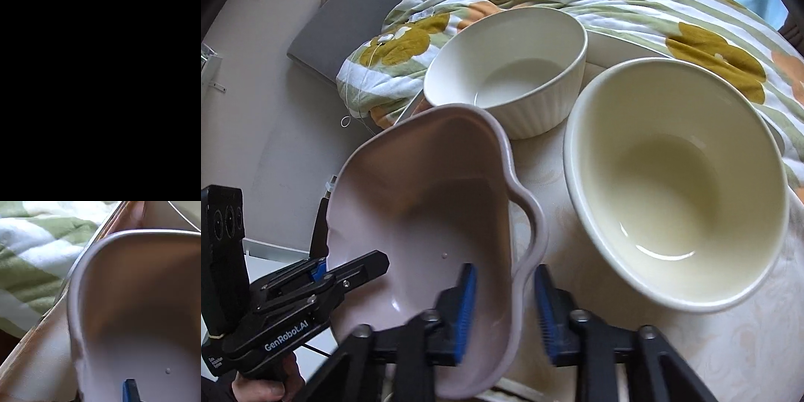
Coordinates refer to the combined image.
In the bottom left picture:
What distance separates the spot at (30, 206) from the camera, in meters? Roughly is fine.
0.39 m.

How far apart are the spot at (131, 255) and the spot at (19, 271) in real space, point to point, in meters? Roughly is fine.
0.29 m.

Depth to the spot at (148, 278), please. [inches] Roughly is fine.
5 in.

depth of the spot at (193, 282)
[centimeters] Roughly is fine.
14 cm.

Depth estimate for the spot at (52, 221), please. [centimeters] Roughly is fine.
39 cm.

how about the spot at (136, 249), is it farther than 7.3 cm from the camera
Yes.

